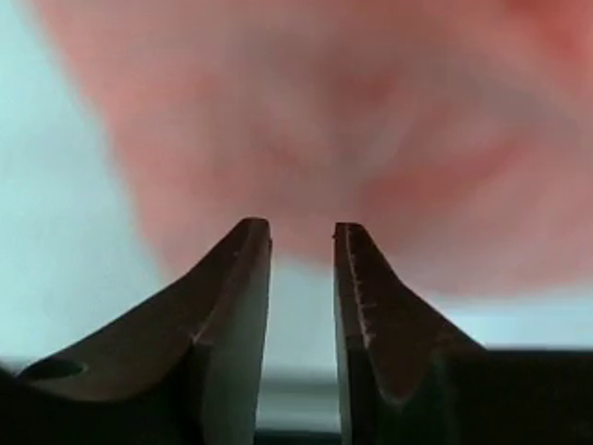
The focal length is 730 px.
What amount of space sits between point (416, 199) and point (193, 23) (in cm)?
7.4

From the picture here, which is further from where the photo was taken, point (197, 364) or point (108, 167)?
point (108, 167)

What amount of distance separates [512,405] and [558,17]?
0.428 feet

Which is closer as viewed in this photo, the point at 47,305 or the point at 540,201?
the point at 540,201

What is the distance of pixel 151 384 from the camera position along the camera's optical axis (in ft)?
0.23

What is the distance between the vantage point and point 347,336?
0.299 feet

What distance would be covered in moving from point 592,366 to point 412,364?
4.5cm

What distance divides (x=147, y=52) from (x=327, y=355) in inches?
5.61

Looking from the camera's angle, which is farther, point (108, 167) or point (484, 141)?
point (108, 167)

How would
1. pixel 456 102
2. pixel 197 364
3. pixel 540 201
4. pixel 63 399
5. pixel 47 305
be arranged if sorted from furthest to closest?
pixel 47 305 → pixel 540 201 → pixel 456 102 → pixel 197 364 → pixel 63 399

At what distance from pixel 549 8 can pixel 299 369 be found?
177 millimetres

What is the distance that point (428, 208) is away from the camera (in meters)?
0.19

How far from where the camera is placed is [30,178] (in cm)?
21.4

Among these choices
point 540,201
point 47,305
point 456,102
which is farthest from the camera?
point 47,305

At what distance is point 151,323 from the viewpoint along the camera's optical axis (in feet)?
0.31

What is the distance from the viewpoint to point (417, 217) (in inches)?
7.76

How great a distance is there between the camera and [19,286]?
0.27m

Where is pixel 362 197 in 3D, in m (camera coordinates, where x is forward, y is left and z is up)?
(0.194, -0.018, 0.007)

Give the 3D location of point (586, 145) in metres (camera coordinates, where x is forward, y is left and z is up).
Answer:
(0.173, -0.071, 0.019)

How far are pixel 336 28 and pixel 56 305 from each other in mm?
169

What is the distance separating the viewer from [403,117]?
17.1 centimetres

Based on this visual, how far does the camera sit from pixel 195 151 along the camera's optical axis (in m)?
0.19

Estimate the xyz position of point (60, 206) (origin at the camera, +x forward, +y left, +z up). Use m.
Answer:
(0.224, 0.071, 0.005)
